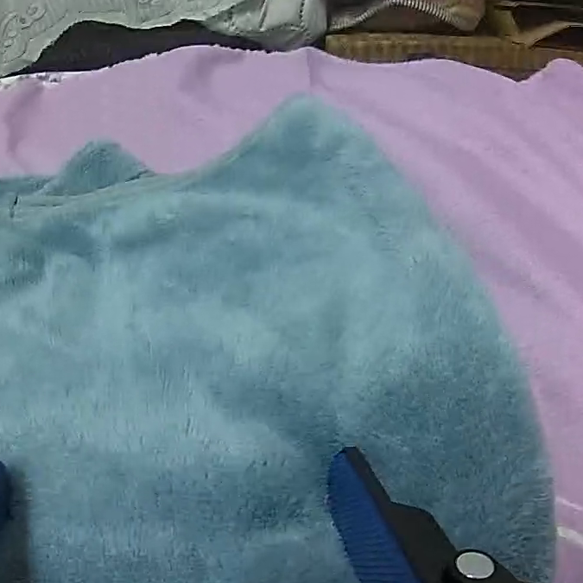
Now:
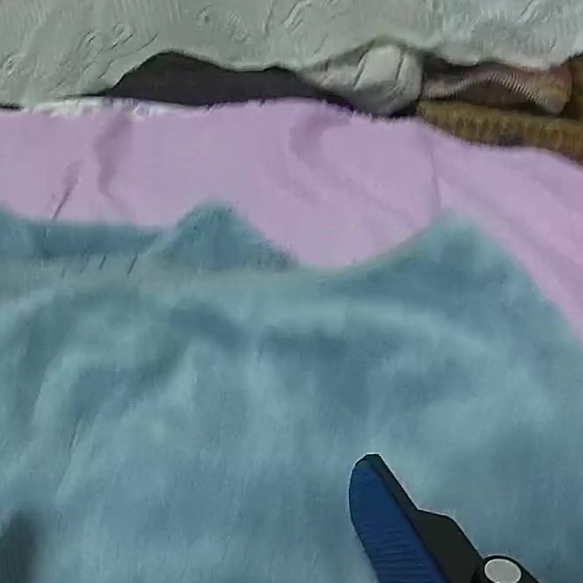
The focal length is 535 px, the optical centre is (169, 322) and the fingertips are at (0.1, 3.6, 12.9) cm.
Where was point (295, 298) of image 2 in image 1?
[149, 199]
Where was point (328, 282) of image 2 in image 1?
[180, 181]
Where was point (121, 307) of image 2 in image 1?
out of view
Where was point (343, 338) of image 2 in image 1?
[191, 227]
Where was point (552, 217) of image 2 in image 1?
[436, 110]
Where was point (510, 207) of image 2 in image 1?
[388, 104]
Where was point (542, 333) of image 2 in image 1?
[373, 192]
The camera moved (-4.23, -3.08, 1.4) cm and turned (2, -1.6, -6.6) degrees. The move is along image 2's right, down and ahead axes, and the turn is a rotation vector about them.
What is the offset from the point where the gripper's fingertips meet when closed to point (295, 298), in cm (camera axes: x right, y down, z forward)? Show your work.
Match in image 1: (149, 199)
Lens distortion: small
Corrected for the turn = (149, 199) rotated by (-2, 1.6, 6.6) degrees = (177, 218)
Parallax in x = 177 - 295 = -118 px
Pixels from centre = 177 - 169 = 8 px
Depth = (focal length * move right - pixels from centre * move ahead) / parallax = (535 * (-4.23) - 8 * 1.4) / (-118) = (-2263.05 - 11.2) / (-118) = -2274.25 / (-118) = 19.3 cm
Right of the camera = (x - centre x) * depth / focal length = (295 - 169) * 19.3 / 535 = 4.5 cm
Down from the camera = (y - centre y) * depth / focal length = (298 - 322) * 19.3 / 535 = -0.9 cm
Offset = (right, down, depth) - fingertips = (4.5, -0.9, 19.3) - (0.1, 3.6, 12.9) = (4.4, -4.5, 6.4) cm
Is that point where the fingertips would close? no
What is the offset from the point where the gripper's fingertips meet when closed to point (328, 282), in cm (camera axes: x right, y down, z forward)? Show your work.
Match in image 1: (180, 181)
Lens distortion: small
Corrected for the turn = (180, 181) rotated by (-2, 1.6, 6.6) degrees = (210, 204)
Parallax in x = 210 - 328 = -118 px
Pixels from centre = 210 - 169 = 41 px
Depth = (focal length * move right - pixels from centre * move ahead) / parallax = (535 * (-4.23) - 41 * 1.4) / (-118) = (-2263.05 - 57.4) / (-118) = -2320.45 / (-118) = 19.7 cm
Right of the camera = (x - centre x) * depth / focal length = (328 - 169) * 19.7 / 535 = 5.9 cm
Down from the camera = (y - centre y) * depth / focal length = (282 - 322) * 19.7 / 535 = -1.5 cm
Offset = (right, down, depth) - fingertips = (5.9, -1.5, 19.7) - (0.1, 3.6, 12.9) = (5.8, -5.1, 6.8) cm
Is that point where the fingertips would close? no
